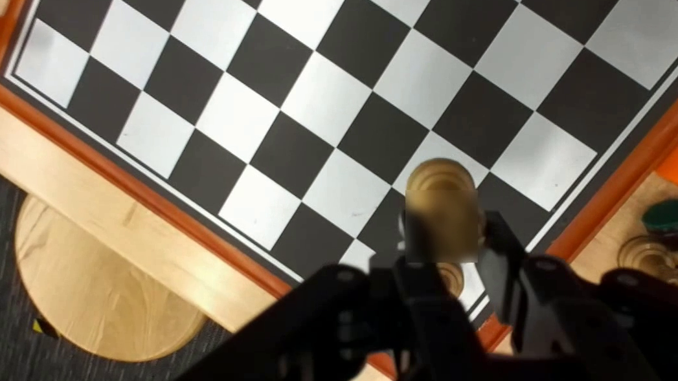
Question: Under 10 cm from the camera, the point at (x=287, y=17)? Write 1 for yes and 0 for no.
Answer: 0

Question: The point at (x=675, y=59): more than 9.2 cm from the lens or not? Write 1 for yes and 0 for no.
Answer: 1

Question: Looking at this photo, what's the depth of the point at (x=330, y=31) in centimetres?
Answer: approximately 26 cm

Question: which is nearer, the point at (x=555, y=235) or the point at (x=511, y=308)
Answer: the point at (x=511, y=308)

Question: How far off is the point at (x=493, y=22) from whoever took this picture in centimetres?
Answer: approximately 24 cm

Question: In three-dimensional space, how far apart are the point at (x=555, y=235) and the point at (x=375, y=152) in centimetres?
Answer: approximately 11 cm

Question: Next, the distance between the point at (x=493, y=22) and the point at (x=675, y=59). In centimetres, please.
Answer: approximately 9 cm

